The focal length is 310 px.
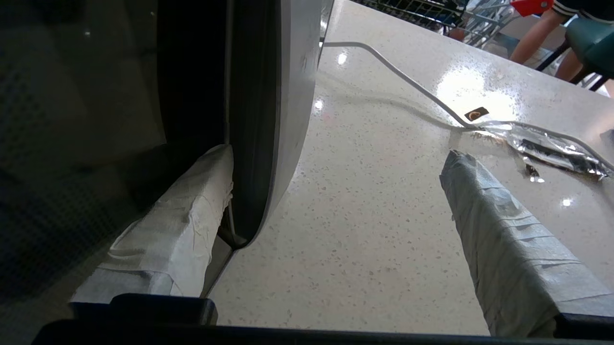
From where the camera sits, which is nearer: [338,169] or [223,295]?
[223,295]

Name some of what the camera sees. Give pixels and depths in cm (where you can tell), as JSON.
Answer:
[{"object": "foil packet", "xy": [551, 143], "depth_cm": 44.8}, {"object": "white cable", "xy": [395, 70]}]

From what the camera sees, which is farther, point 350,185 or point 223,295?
point 350,185

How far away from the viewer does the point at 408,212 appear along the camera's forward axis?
0.336 metres

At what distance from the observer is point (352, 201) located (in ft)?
1.086

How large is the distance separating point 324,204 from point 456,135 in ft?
0.760

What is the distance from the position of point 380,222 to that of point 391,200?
32 mm

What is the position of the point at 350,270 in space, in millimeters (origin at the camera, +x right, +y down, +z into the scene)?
(40, 91, 287)

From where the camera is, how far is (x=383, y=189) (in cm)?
34.7

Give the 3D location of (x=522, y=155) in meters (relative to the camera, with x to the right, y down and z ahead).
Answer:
(0.301, -0.025, 0.429)

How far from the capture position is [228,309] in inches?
9.34

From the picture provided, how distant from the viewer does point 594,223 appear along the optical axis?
38.2 cm

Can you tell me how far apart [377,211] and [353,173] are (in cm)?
5.0

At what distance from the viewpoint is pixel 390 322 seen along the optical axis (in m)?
0.264

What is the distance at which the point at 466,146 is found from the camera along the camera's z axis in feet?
1.365

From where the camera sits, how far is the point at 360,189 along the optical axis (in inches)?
13.43

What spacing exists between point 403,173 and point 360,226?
95mm
